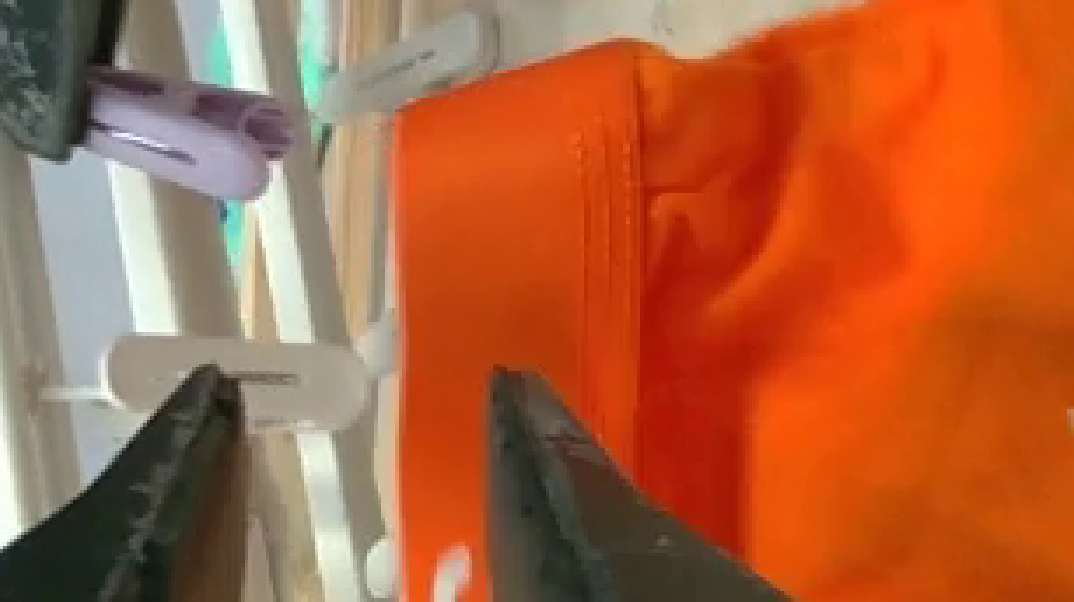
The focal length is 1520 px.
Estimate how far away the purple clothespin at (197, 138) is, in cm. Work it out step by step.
Physical size ≈ 3.9 cm
Endpoints: (93, 120), (283, 153)
Size in the image = √((283 − 93)² + (153 − 120)²) = 193 px
Distance = focal length × physical size / size in the image = 1520 × 3.9 / 193 = 30.7 cm
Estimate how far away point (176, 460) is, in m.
0.12
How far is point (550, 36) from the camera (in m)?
0.34
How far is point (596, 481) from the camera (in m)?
0.11
